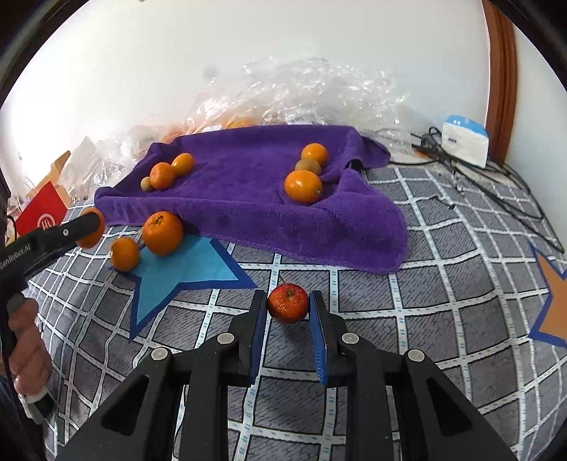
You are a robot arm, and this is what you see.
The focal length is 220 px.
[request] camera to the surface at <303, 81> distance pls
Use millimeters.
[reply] 336 mm
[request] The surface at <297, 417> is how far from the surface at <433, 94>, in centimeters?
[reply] 56.3 cm
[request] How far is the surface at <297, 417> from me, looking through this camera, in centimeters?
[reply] 8.7 cm
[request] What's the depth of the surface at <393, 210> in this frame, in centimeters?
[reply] 13.9 cm
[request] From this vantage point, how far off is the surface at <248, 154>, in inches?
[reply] 12.2 in
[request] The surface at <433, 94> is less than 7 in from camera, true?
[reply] no
